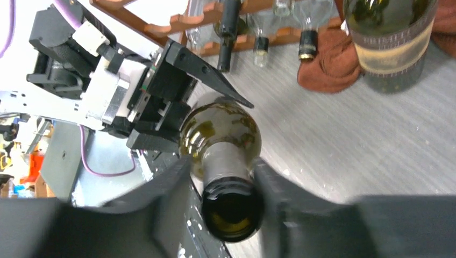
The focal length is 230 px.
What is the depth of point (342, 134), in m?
0.380
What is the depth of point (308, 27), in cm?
40.8
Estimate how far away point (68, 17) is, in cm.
21.7
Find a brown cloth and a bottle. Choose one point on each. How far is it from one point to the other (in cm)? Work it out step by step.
Brown cloth: at (328, 74), depth ≈ 38.6 cm
Bottle: at (390, 24), depth ≈ 20.7 cm
Gap in the image plane ≈ 2.3 cm
Depth gap = 38.6 - 20.7 = 17.9 cm
Total distance = sqrt(gap in the image plane^2 + depth gap^2) = sqrt(2.3^2 + 17.9^2) = 18.0 cm
